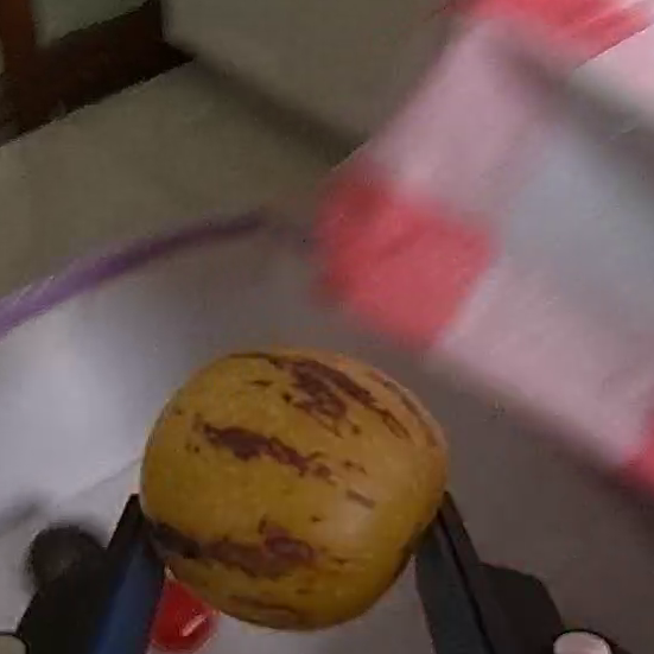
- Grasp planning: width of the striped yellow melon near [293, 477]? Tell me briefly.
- Something like 4.0 cm.
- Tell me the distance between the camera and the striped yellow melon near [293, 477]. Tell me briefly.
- About 9.3 cm from the camera.
